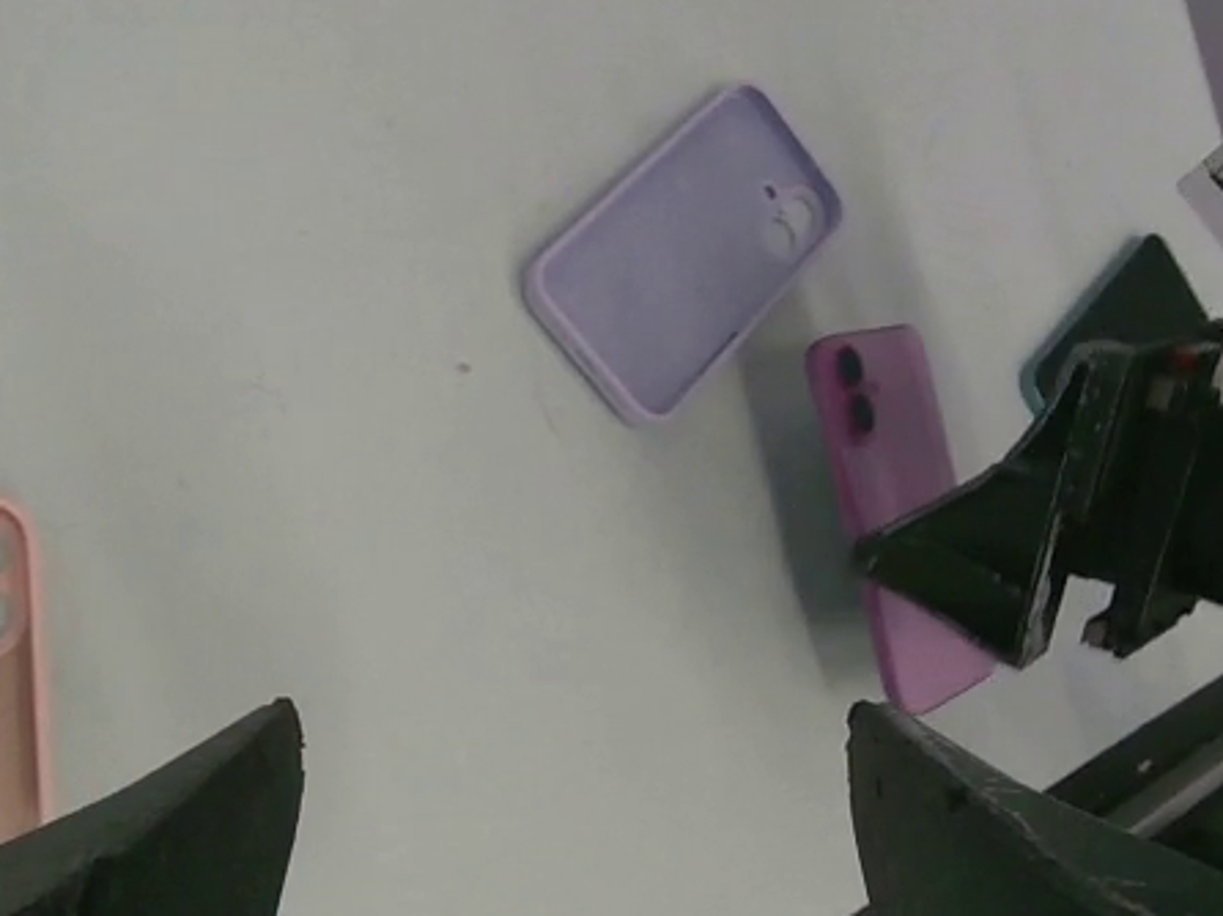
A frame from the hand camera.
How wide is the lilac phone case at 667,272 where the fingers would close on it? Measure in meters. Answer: Roughly 0.076 m.
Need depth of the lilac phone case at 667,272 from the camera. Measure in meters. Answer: Roughly 0.412 m.
